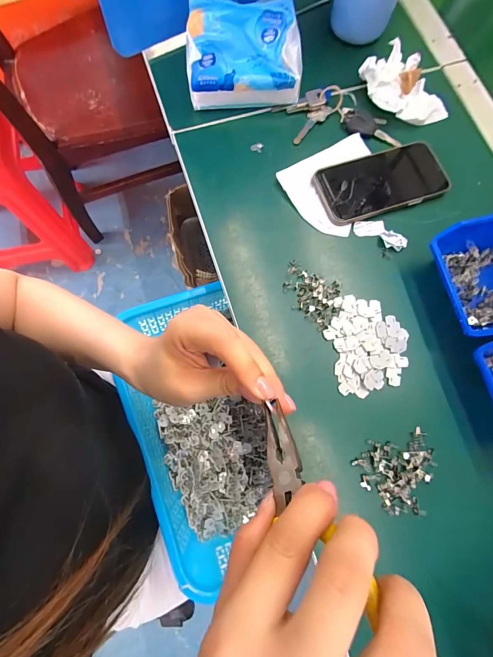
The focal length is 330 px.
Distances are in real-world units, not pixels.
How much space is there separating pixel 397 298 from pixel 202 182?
274mm

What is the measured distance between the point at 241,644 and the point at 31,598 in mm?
119

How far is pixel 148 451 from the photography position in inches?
15.83

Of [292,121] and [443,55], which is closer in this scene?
[292,121]

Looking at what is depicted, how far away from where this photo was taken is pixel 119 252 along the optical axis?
1.149 meters

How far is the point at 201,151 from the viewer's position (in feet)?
1.379

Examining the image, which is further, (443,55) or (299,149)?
(443,55)

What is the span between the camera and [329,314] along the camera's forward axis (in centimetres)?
37.9

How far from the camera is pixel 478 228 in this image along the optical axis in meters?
0.420

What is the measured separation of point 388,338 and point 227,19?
0.410 m

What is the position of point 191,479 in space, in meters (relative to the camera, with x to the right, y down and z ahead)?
(-0.078, 0.206, 0.446)

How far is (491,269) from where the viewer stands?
0.409 meters

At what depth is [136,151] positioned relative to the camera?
1155 mm

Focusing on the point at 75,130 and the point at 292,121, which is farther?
the point at 75,130

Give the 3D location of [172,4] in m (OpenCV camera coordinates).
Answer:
(-0.101, -0.437, 0.432)

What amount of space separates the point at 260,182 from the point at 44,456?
0.368m

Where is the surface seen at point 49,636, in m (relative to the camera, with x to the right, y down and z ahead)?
(-0.097, 0.150, 0.154)

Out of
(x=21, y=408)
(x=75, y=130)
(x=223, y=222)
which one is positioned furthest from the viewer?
(x=75, y=130)

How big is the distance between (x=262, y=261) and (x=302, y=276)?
5.0cm

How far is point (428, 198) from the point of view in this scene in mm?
424

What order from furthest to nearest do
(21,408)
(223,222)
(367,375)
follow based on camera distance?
(223,222) → (367,375) → (21,408)

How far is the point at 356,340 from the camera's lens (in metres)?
0.373

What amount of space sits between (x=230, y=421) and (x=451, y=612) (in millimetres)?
299
